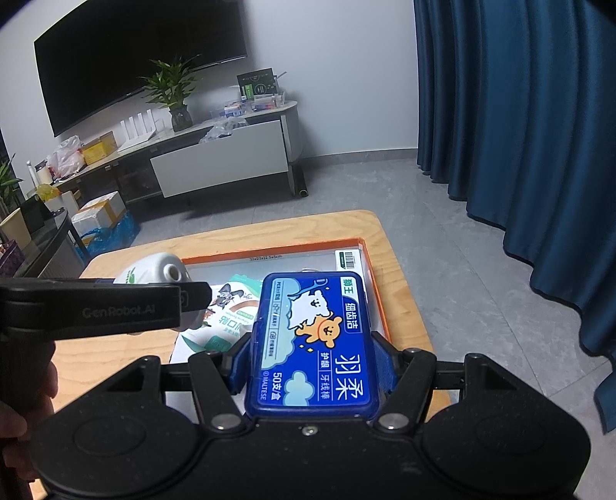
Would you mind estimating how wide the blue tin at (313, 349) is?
Approx. 5cm.

